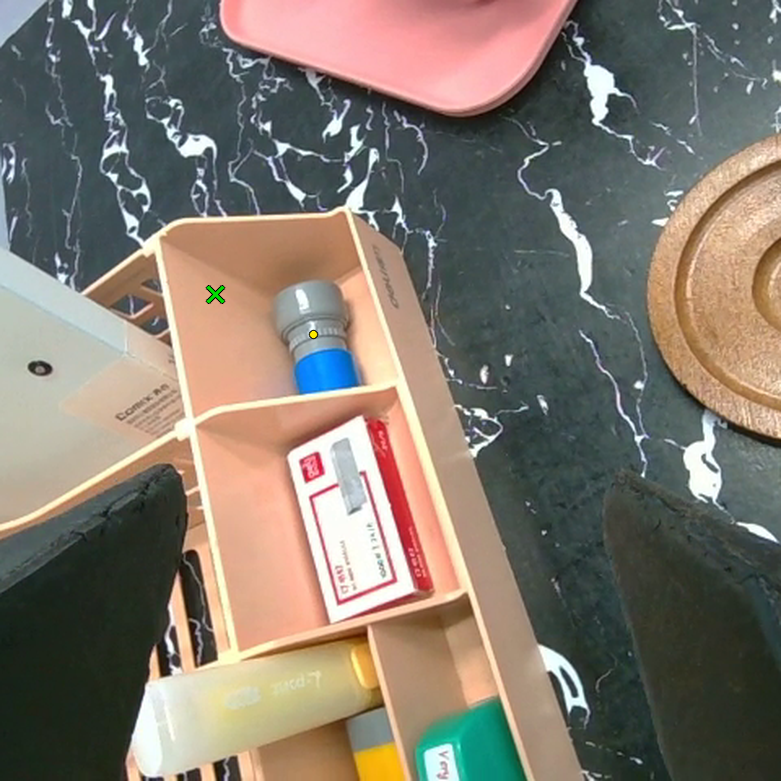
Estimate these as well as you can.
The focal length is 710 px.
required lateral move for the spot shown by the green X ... left
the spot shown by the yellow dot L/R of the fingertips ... left
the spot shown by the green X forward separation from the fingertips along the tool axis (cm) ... 13.6
